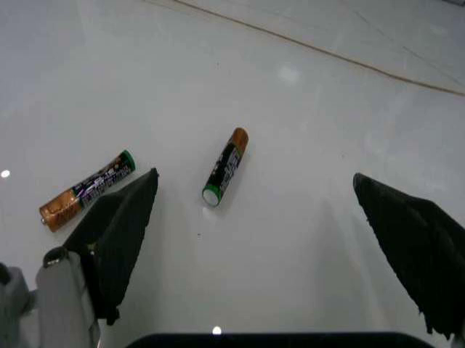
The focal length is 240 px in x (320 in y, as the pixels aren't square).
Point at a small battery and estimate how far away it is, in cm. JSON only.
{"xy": [227, 164], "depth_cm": 11.6}
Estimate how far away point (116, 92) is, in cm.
14.9
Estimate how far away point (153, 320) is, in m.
0.082
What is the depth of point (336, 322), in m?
0.086
